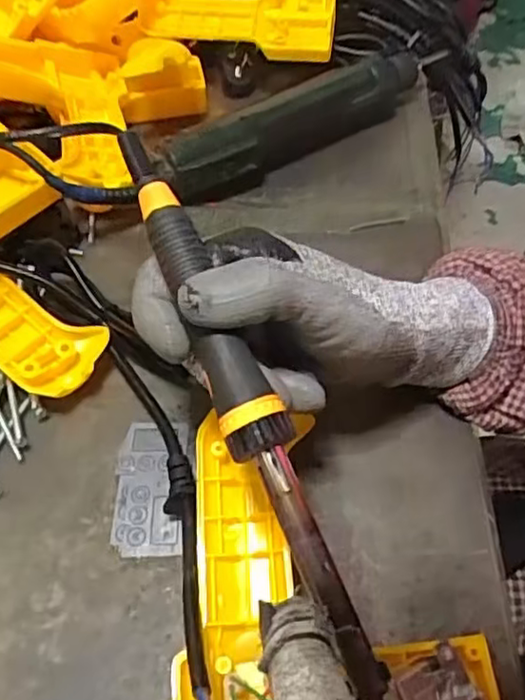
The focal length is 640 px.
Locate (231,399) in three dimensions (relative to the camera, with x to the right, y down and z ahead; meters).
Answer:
(-0.011, 0.018, 0.227)

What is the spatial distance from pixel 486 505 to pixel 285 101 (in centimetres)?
29.4

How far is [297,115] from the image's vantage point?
0.438m

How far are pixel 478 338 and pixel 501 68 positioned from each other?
1748mm

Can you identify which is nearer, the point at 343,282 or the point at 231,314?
the point at 231,314

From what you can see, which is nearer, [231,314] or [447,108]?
[231,314]

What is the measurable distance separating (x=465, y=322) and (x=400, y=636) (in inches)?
5.52

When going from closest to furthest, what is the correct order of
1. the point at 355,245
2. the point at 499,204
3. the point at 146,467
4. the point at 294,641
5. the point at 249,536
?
the point at 294,641, the point at 249,536, the point at 146,467, the point at 355,245, the point at 499,204

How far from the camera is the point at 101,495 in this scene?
312 millimetres

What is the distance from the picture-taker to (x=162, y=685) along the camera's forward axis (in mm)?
264

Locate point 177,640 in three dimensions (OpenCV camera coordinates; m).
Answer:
(-0.036, 0.124, 0.274)

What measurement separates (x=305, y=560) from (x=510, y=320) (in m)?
0.165

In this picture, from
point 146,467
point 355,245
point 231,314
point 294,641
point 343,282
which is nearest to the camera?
point 294,641

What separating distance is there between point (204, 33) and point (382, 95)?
16.0 centimetres

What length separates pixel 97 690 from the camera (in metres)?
0.264

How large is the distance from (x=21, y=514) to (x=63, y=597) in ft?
0.157

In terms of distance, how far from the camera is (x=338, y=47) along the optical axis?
0.505 m

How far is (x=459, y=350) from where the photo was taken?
0.299 m

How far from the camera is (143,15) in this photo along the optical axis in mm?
491

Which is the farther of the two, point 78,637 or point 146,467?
point 146,467

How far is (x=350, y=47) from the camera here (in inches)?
20.33

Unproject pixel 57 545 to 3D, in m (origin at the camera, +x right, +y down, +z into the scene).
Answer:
(-0.095, 0.091, 0.298)

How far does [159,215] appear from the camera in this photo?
0.248 metres
